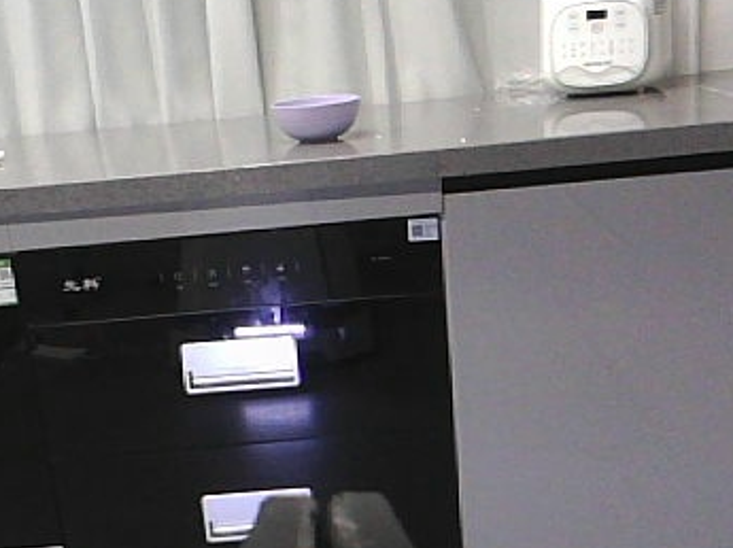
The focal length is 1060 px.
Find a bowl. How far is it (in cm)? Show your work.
Position in the image: (315, 117)
Edges: (275, 117), (355, 117)
Size in pixels = 355 − 275 = 80 px
Real size ≈ 11.5 cm
Distance from the camera = focal length × real size ÷ size in pixels = 1060 × 11.5 ÷ 80 = 152.4 cm
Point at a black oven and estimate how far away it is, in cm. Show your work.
Position in the image: (222, 372)
Edges: (48, 448), (450, 412)
Size in pixels = √((450 − 48)² + (448 − 412)²) = 404 px
Real size ≈ 57.5 cm
Distance from the camera = focal length × real size ÷ size in pixels = 1060 × 57.5 ÷ 404 = 150.9 cm
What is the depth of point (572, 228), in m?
1.393
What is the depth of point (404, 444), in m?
1.505
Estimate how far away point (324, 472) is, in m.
1.522
